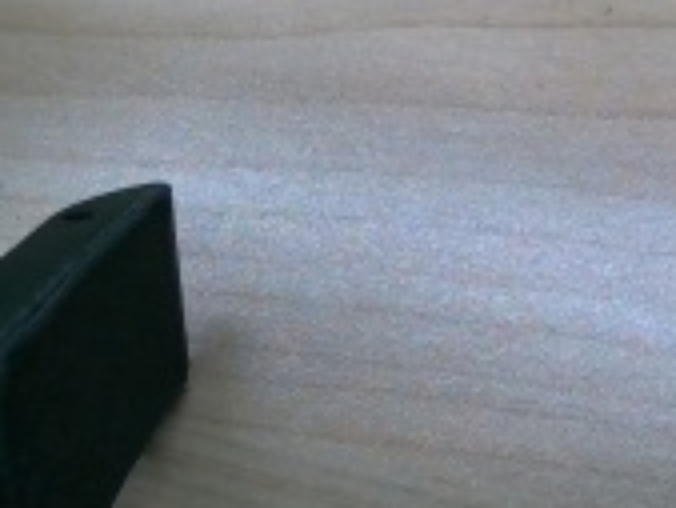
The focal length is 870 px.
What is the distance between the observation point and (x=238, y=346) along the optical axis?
0.106 meters

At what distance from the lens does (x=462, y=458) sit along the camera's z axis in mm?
98

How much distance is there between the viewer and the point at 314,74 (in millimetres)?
120

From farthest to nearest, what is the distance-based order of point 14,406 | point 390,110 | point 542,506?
point 390,110 > point 542,506 > point 14,406

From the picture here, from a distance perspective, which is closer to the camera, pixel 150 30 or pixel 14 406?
pixel 14 406

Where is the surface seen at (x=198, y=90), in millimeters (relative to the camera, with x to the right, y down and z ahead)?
(-19, -23, 122)

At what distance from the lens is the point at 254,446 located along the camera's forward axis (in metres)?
0.101

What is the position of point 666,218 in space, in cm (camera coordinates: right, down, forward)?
(4.1, -0.4, 10.5)

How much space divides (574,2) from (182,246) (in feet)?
0.211

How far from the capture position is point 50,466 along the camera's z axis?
69 millimetres

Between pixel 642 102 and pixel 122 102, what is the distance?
0.232 feet

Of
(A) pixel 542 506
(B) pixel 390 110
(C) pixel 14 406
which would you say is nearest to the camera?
(C) pixel 14 406

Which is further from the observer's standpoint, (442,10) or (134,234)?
(442,10)

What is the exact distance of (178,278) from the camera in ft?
0.289

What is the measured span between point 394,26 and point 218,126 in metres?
0.028

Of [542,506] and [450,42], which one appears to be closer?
[542,506]

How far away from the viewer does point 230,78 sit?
0.122 m

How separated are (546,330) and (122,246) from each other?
1.98 inches

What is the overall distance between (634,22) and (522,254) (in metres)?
0.040

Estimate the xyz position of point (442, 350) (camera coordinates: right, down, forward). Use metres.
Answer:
(0.012, 0.011, 0.103)

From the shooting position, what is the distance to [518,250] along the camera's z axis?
0.349ft

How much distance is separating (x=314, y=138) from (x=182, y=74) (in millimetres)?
22

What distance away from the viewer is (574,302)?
103mm
